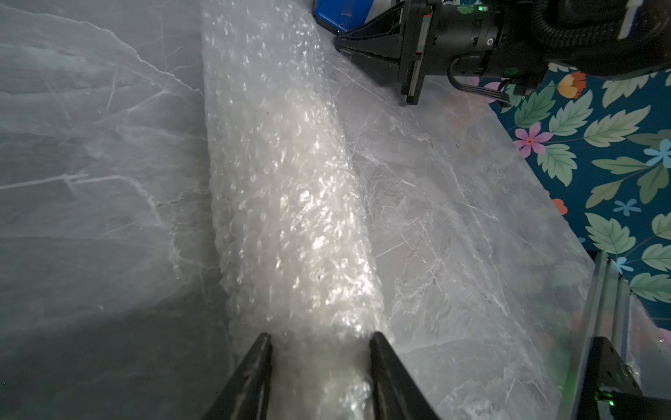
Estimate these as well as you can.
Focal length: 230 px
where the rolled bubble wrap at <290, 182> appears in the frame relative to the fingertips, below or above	above
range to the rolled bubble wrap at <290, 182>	10.1 centimetres
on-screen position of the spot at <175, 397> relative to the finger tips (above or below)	below
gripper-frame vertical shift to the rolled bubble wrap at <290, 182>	up 5.3 centimetres
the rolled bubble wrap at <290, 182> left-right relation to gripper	left
